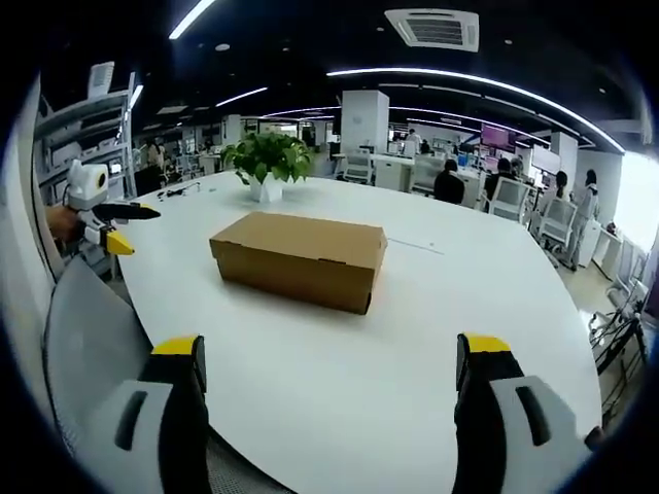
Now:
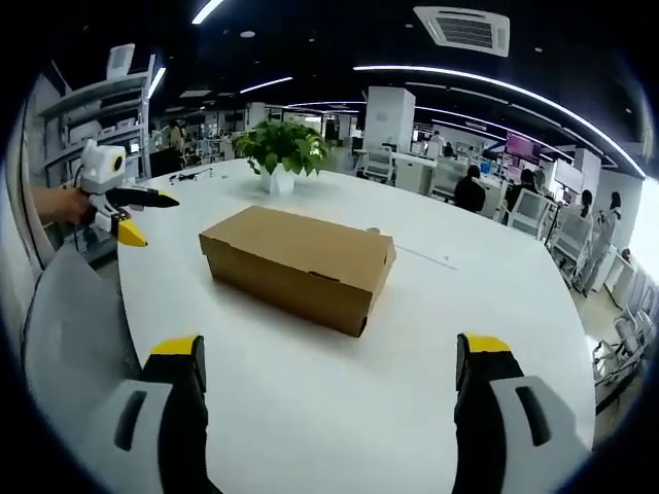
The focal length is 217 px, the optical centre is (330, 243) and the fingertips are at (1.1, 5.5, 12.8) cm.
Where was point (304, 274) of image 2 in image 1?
[313, 262]
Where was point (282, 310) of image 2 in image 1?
[291, 299]
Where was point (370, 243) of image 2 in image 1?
[364, 233]
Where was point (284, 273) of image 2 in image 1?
[294, 264]
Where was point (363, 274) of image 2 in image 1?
[364, 257]
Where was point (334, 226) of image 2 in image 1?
[330, 223]
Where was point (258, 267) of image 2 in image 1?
[268, 262]
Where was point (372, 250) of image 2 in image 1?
[366, 238]
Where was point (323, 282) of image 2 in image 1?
[330, 267]
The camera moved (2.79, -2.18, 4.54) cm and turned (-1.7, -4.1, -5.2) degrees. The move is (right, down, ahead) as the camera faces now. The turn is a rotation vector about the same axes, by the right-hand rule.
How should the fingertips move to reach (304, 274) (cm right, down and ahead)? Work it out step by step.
Match in image 1: (313, 262)
Lens distortion: small
Corrected for the turn = (313, 262) rotated by (1.7, 4.1, 5.2) degrees = (327, 255)
Parallax in x = 327 - 304 = 23 px
Pixels from centre = 327 - 330 = -3 px
Depth = (focal length * move right - pixels from centre * move ahead) / parallax = (217 * 2.79 - (-3) * 4.54) / 23 = (605.43 - (-13.62)) / 23 = 619.05 / 23 = 26.9 cm
Right of the camera = (x - centre x) * depth / focal length = (304 - 330) * 26.9 / 217 = -3.2 cm
Down from the camera = (y - centre y) * depth / focal length = (274 - 243) * 26.9 / 217 = 3.8 cm
From the fingertips = (right, down, depth) - fingertips = (-3.2, 3.8, 26.9) - (1.1, 5.5, 12.8) = (-4.3, -1.7, 14.1) cm
Would closing now pinch that exact spot? no
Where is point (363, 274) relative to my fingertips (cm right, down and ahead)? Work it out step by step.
Match in image 1: (364, 257)
Lens distortion: small
Corrected for the turn = (364, 257) rotated by (1.7, 4.1, 5.2) degrees = (379, 254)
Parallax in y = 254 - 274 = -20 px
Pixels from centre = 254 - 243 = 11 px
Depth = (focal length * move down - pixels from centre * move ahead) / parallax = (217 * (-2.18) - 11 * 4.54) / (-20) = (-473.06 - 49.94) / (-20) = -523 / (-20) = 26.1 cm
Right of the camera = (x - centre x) * depth / focal length = (363 - 330) * 26.1 / 217 = 4.0 cm
Down from the camera = (y - centre y) * depth / focal length = (274 - 243) * 26.1 / 217 = 3.7 cm
From the fingertips = (right, down, depth) - fingertips = (4.0, 3.7, 26.1) - (1.1, 5.5, 12.8) = (2.9, -1.8, 13.3) cm
Would closing now pinch that exact spot? no
